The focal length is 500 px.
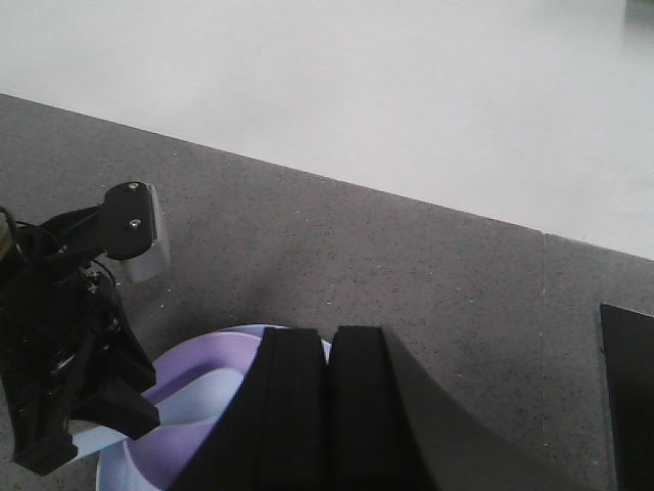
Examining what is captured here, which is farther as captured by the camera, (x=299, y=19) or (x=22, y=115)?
(x=22, y=115)

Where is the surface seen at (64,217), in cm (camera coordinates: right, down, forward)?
(-15.0, -0.6, 29.1)

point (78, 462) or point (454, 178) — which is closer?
point (78, 462)

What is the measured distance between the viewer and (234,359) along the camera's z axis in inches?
16.90

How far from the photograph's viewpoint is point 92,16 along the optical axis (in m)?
0.661

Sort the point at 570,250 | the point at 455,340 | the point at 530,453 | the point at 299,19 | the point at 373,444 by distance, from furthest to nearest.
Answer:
the point at 570,250 > the point at 299,19 > the point at 455,340 > the point at 530,453 > the point at 373,444

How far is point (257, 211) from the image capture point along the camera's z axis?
63.3 centimetres

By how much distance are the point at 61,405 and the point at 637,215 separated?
23.97 inches

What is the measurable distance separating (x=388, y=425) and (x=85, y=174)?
673 mm

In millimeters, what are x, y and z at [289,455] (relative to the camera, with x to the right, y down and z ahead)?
(-5, 33, 73)

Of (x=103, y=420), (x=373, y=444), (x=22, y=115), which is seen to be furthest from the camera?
(x=22, y=115)

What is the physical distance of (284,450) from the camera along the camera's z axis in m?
0.074

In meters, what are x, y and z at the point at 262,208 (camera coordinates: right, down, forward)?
(-0.082, -0.026, 0.639)

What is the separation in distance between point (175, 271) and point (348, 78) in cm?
29.9

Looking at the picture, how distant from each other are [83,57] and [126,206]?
52.6 centimetres

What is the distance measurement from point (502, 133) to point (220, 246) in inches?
13.75

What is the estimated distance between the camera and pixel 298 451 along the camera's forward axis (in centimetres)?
7.4

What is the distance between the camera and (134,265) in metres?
0.264

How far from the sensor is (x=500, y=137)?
1.923ft

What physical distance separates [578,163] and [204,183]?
45.5 cm

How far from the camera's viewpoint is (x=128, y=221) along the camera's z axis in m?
0.277

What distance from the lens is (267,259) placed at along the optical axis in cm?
57.3
